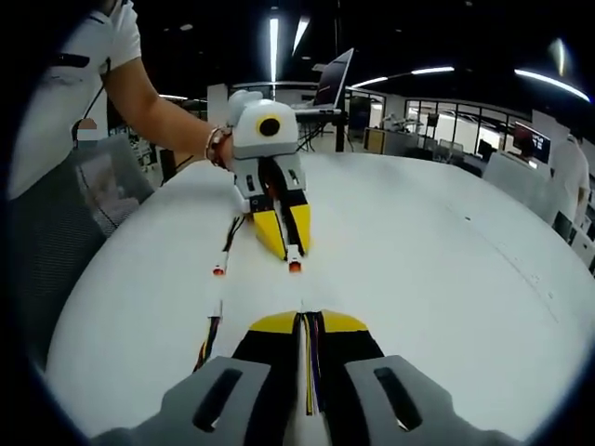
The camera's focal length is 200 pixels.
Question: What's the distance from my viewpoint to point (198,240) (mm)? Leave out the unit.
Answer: 198

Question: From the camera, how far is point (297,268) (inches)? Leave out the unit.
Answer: 6.6

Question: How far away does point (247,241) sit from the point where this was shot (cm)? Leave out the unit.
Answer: 20.0

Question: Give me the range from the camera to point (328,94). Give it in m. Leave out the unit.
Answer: 0.601

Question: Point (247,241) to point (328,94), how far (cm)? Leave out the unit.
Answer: 66.0

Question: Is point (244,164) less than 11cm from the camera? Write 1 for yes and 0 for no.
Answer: 0

